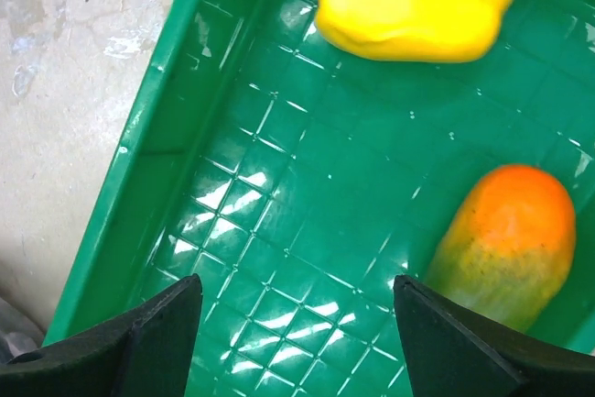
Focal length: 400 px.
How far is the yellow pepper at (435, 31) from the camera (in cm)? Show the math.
True size ≈ 8.1 cm
Edges: (319, 31), (499, 31)
Size in the image = 499 - 319 = 180 px
Distance = focal length * true size / size in the image = 400 * 8.1 / 180 = 18.0 cm
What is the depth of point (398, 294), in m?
0.146
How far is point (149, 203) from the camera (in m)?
0.232
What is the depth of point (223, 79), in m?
0.233
